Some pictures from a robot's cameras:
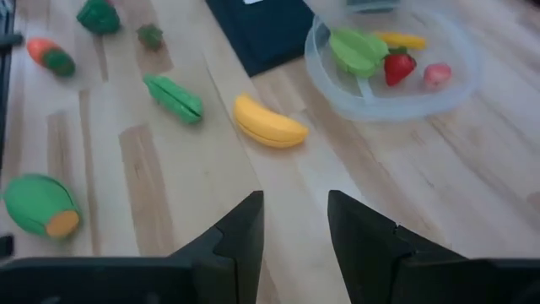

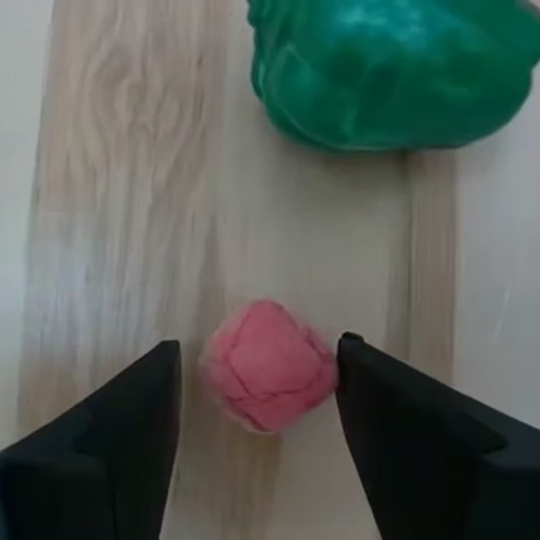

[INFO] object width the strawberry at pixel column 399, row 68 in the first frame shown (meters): 0.031
